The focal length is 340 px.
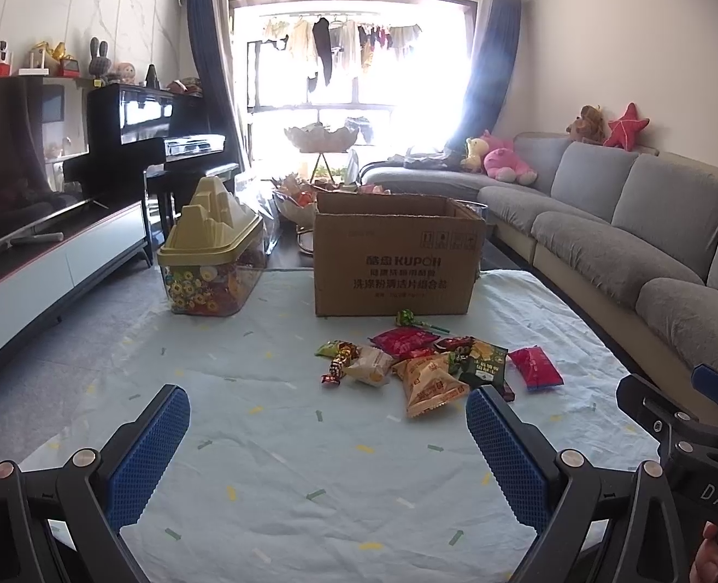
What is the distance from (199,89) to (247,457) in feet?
9.934

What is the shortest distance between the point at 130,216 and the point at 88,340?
73.4 cm

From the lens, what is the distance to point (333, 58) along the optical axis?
2862 mm

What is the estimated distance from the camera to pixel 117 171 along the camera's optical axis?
1415 millimetres

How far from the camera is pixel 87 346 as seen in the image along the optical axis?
3.187 feet

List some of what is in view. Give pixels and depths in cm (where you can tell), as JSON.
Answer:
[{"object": "red packet", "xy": [534, 367], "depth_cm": 34.3}, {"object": "TV cabinet", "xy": [21, 271]}, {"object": "yellow castle-shaped lid", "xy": [209, 260], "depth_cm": 41.6}, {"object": "orange bag", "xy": [428, 385], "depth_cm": 31.1}, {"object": "dark green bag", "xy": [482, 364], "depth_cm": 35.0}, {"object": "open cardboard box", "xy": [395, 271], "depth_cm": 45.1}]

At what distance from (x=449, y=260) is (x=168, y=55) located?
3.109 m

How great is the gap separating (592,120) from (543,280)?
54.21 inches

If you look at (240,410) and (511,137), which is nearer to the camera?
(240,410)

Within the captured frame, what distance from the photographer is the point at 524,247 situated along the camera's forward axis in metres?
1.523

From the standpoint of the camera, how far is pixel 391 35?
279.9 centimetres

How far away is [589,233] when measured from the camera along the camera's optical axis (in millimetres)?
1038

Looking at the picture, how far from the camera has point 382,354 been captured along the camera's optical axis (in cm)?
36.6

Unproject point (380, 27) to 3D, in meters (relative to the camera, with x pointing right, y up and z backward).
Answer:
(0.297, 2.773, -2.725)

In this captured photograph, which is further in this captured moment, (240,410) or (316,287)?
(316,287)

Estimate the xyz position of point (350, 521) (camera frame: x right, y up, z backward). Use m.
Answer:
(-0.002, -0.169, -0.206)

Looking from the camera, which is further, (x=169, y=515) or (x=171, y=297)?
(x=171, y=297)

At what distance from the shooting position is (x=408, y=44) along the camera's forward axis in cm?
285.4
